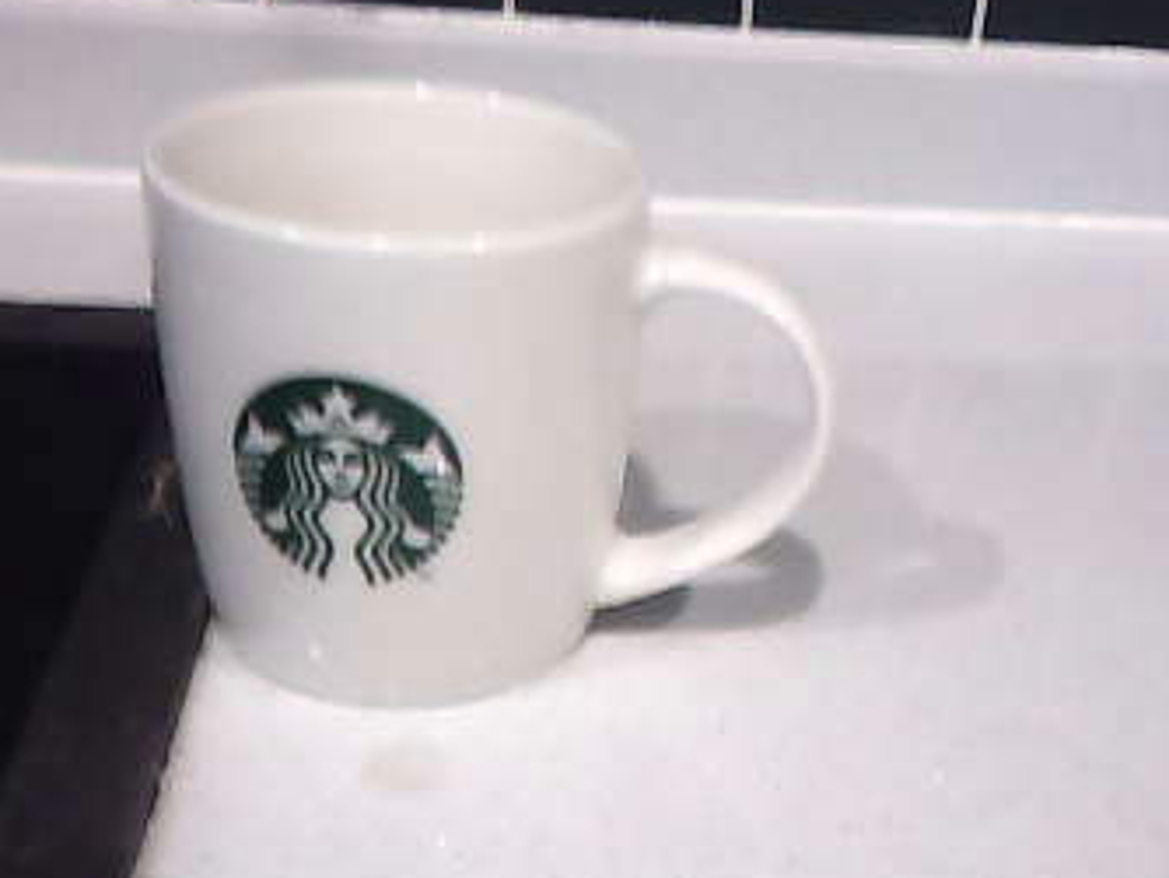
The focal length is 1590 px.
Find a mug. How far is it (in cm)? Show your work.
Pixel: (404, 390)
Endpoints: (175, 429), (802, 313)
Size in pixels = sqrt((802 - 175)**2 + (429 - 313)**2) = 638 px
Physical size ~ 11.1 cm
Distance from the camera = focal length * physical size / size in pixels = 1590 * 11.1 / 638 = 27.7 cm
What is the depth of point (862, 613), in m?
0.33
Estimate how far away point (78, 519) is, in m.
0.42
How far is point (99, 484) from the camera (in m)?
0.41
